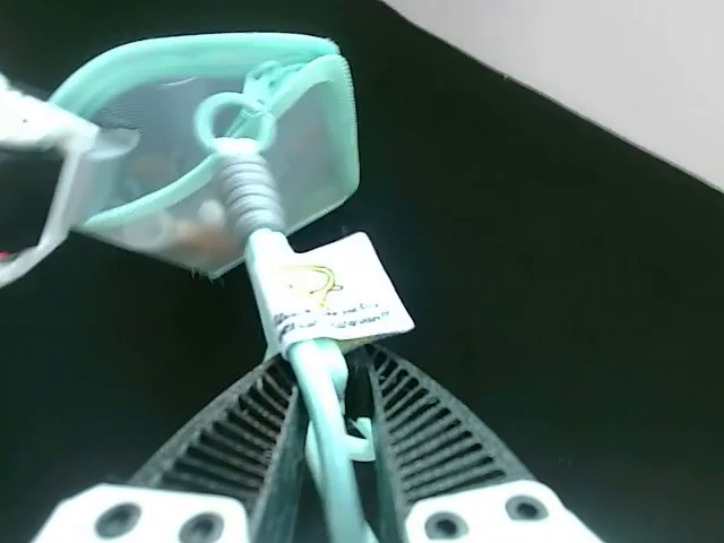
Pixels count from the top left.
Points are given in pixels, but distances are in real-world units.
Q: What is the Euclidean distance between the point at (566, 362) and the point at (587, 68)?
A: 8.9 inches
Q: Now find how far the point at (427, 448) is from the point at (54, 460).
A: 13.5 inches
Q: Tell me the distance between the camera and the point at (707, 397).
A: 14.2 inches
